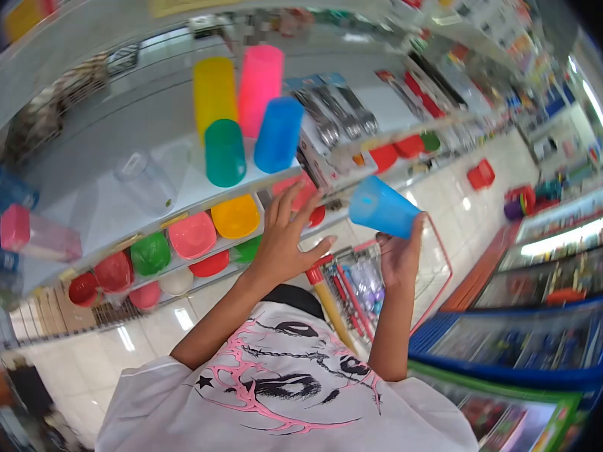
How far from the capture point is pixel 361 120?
0.498 m

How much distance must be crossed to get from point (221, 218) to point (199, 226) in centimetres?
9.3

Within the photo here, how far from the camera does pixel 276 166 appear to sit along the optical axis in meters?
0.408

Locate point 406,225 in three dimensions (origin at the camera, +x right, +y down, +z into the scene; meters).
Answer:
(0.168, -0.001, 0.347)

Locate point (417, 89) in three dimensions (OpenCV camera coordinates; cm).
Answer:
(39.6, -45.2, 60.9)

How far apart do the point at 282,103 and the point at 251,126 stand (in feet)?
0.423

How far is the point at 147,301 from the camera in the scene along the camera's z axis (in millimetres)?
1064

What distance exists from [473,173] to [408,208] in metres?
2.476

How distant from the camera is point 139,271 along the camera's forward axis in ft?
2.178

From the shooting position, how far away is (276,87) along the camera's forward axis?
34.0cm

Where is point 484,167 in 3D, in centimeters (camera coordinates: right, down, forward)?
(219.7, -69.0, 207.5)

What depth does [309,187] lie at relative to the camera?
0.890 meters

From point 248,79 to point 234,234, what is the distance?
1.841ft

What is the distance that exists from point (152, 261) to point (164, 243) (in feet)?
0.313

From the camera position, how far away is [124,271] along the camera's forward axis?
25.04 inches

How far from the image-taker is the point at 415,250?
33.9 centimetres

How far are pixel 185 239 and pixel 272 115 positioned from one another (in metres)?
0.557

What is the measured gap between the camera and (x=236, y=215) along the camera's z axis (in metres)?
0.819
